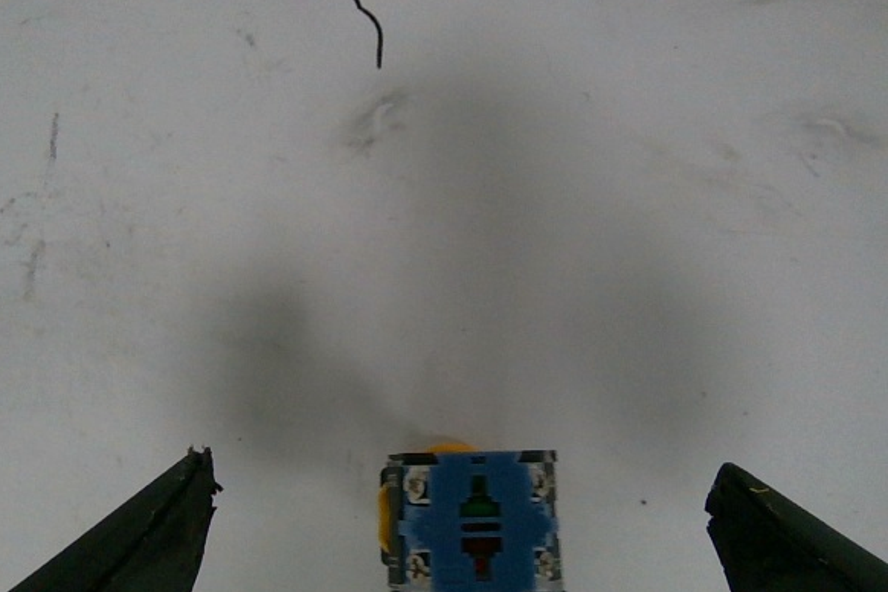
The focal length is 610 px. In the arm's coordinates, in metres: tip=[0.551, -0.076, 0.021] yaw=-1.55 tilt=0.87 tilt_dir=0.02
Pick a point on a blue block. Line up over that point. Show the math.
Blue block: at (475, 527)
Going straight down, the gripper lands at: (442, 470)
Error right in the picture ≈ 0.007 m
Error up in the picture ≈ -0.010 m
Picture right, in the arm's axes = (cos(yaw), sin(yaw)) = (cos(-1.55), sin(-1.55)) = (0.021, -1.000)
Picture up, in the arm's axes = (-sin(yaw), cos(yaw)) = (1.000, 0.021)
Move = error right × picture right + error up × picture up = 0.007 × (0.021, -1.000) + (-0.010) × (1.000, 0.021) = (-0.010, -0.007) m
Target = tip + move = (0.551, -0.076) + (-0.010, -0.007) = (0.541, -0.083) m
Length of the move = √((-0.010)² + (-0.007)²) = 0.012 m
Lined up to begin with (within 0.02 m)? 0.012 < 0.02, so yes
